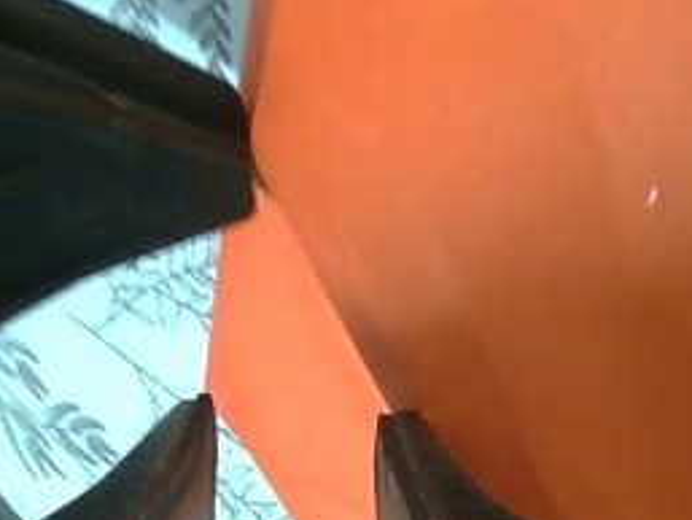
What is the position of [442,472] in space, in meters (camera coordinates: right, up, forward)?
(0.010, -0.023, 0.115)

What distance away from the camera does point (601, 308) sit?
13.0 centimetres

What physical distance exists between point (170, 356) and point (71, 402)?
43 mm

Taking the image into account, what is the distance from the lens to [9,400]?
264 mm

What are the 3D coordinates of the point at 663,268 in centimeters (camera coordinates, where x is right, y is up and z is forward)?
(3.7, -0.1, 12.5)

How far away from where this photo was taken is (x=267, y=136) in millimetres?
163

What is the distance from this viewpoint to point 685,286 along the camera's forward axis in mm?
124

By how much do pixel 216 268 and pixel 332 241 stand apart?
34 mm

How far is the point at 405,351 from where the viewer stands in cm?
15.3

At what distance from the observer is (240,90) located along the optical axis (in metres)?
0.166

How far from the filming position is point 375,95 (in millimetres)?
147

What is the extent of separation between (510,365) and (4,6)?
0.082 meters

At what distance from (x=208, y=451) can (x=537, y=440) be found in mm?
43

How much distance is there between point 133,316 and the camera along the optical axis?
22.1cm

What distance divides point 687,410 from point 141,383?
131mm

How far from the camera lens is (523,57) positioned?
0.131 m

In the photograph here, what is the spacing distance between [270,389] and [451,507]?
0.087 meters

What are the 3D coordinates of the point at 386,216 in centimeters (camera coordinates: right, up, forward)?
(0.6, 0.6, 15.0)

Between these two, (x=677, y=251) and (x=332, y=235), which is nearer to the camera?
(x=677, y=251)
